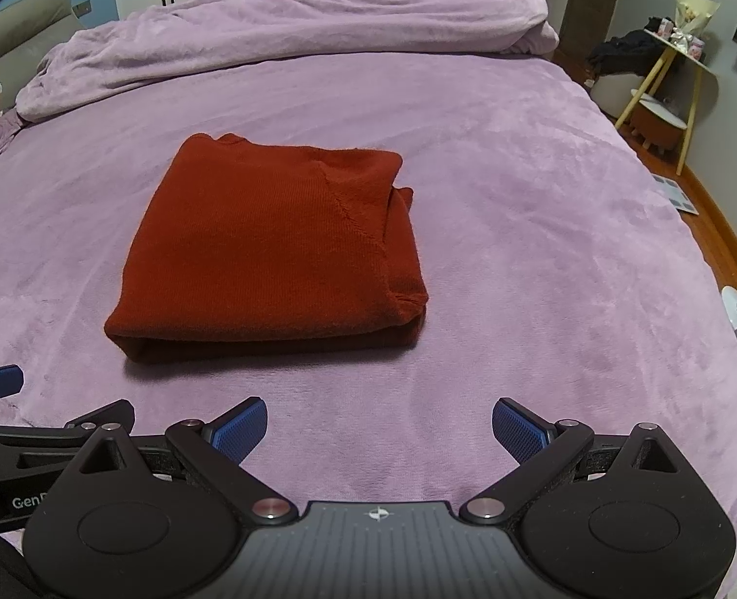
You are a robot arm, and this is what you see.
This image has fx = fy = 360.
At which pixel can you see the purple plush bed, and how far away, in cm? column 544, row 239, 33 centimeters
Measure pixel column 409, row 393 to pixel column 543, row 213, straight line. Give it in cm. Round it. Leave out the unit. 25
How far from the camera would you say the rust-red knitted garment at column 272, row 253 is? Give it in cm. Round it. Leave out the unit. 24
